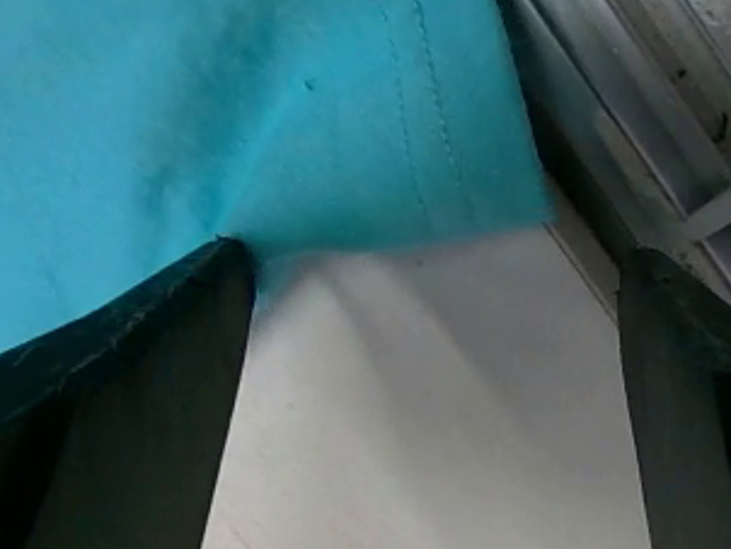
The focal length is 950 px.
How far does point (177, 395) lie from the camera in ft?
0.405

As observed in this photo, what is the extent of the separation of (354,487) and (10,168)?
0.087m

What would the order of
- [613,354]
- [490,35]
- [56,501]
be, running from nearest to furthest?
[56,501], [490,35], [613,354]

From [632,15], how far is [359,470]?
9.9cm

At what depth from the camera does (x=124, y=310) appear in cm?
11.8

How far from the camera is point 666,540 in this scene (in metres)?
0.118

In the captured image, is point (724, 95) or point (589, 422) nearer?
point (724, 95)

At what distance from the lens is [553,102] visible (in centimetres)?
15.1

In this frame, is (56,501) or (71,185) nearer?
(56,501)

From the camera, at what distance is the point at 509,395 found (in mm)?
170

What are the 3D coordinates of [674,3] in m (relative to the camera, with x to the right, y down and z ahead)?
(0.047, -0.041, 0.138)

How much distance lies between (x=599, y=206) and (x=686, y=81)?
25 millimetres

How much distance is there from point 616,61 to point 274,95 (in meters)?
0.054

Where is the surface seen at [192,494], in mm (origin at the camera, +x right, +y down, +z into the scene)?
(-22, 28, 132)

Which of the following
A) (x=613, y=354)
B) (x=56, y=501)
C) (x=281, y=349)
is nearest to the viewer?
(x=56, y=501)

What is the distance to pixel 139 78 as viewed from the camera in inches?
6.10

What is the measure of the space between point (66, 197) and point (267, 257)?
4.0cm

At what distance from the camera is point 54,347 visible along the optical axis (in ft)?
0.349

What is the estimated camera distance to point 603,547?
175 mm

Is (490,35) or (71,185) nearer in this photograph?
(490,35)

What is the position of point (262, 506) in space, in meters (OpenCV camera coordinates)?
(-0.020, 0.046, 0.199)

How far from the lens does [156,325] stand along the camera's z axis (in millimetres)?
116

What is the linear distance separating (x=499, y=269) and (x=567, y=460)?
37 millimetres
